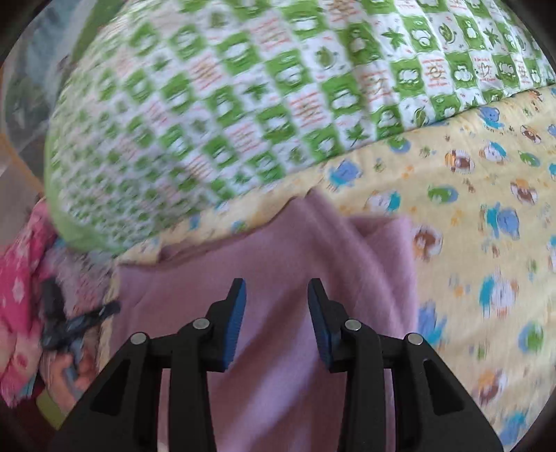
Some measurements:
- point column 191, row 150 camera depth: 25.0 centimeters
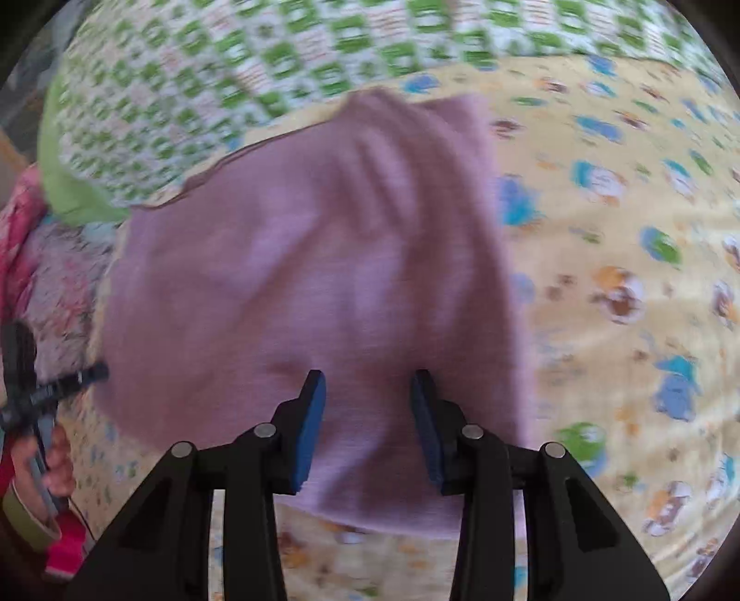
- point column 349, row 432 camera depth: 11.8 centimeters
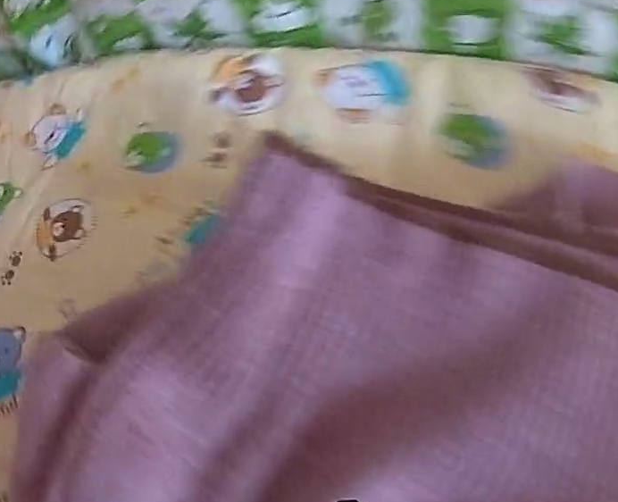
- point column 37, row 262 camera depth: 21.3 centimeters
